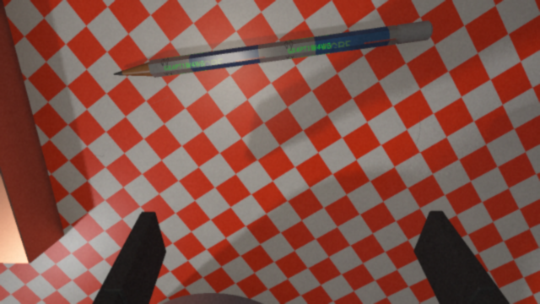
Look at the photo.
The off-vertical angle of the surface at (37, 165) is 0 deg.
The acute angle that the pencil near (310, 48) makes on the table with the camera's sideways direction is 8 deg.
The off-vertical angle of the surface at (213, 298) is 8 deg.
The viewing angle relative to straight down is 18 deg.
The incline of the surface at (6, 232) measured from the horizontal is 0 deg.
